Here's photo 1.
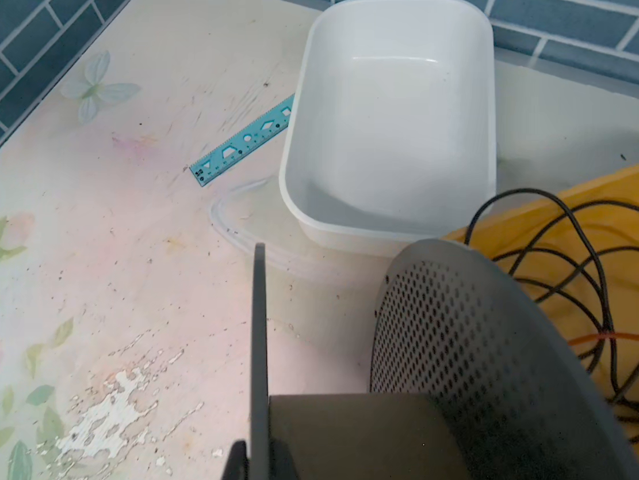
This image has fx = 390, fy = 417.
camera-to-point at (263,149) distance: 416mm
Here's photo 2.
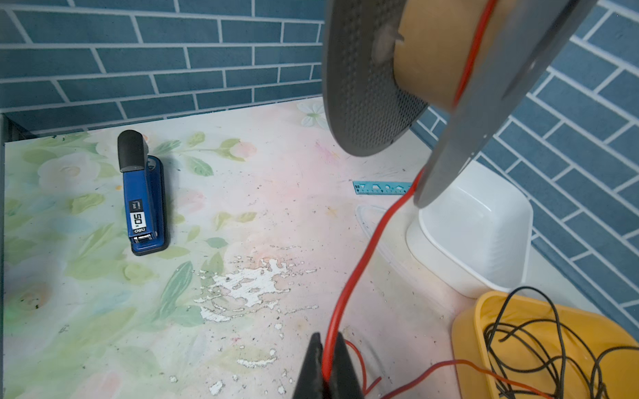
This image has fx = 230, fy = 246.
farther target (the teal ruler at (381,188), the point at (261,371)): the teal ruler at (381,188)
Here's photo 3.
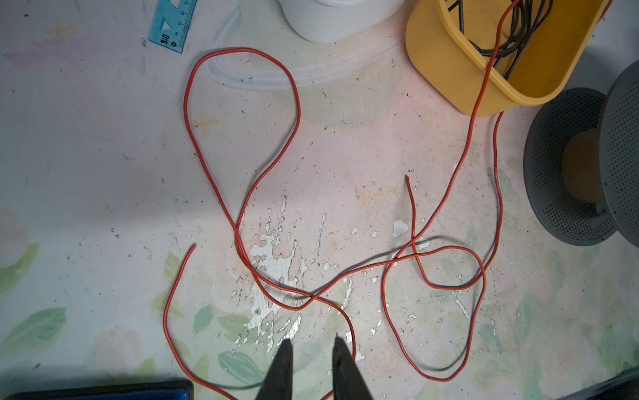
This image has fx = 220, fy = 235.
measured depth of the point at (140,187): 212mm
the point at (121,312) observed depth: 210mm
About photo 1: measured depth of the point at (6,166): 423mm
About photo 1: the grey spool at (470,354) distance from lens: 121mm
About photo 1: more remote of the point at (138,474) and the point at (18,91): the point at (18,91)
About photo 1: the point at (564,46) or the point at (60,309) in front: the point at (60,309)
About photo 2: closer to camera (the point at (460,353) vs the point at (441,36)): the point at (441,36)
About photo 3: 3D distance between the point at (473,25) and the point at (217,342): 442mm
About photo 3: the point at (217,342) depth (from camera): 225mm
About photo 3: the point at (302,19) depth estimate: 209mm
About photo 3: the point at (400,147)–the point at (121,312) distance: 326mm
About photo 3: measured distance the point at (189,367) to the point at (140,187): 170mm
